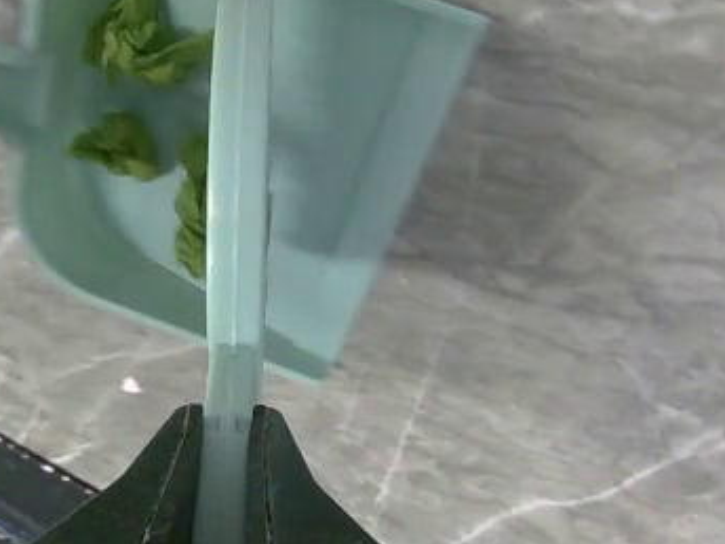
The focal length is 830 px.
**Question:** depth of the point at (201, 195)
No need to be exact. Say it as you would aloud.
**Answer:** twenty-nine centimetres

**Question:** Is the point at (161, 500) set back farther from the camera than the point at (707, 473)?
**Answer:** no

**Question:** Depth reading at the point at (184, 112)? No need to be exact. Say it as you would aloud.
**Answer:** twenty-eight centimetres

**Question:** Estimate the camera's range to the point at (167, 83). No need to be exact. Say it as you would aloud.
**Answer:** twenty-seven centimetres

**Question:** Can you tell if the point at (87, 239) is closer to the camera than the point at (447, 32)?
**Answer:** no

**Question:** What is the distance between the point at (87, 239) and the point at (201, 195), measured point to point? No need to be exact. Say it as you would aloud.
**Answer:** five centimetres

